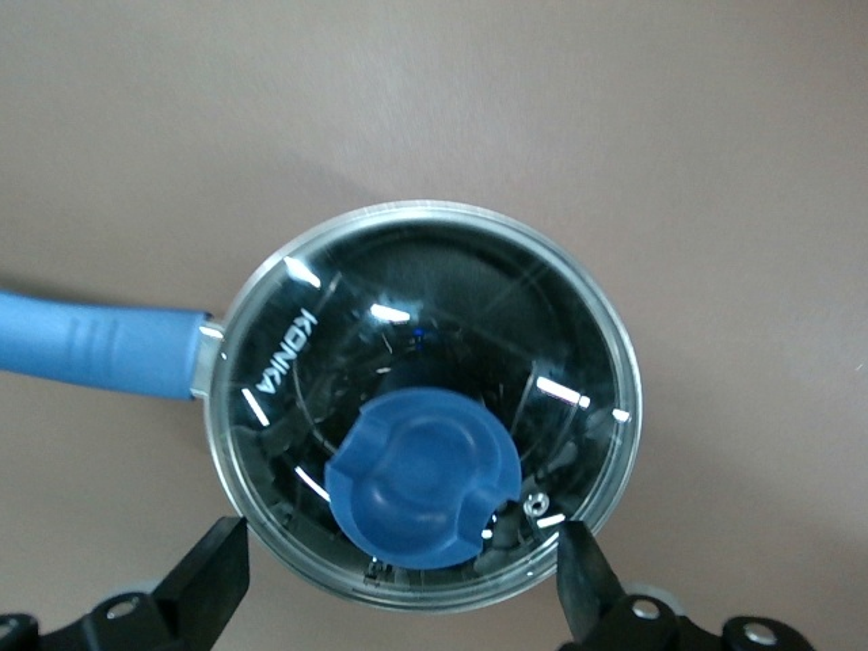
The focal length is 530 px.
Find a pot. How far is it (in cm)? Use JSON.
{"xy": [421, 407], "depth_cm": 16.2}
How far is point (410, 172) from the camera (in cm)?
27.2
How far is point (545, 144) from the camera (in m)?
0.27
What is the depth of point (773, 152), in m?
0.27
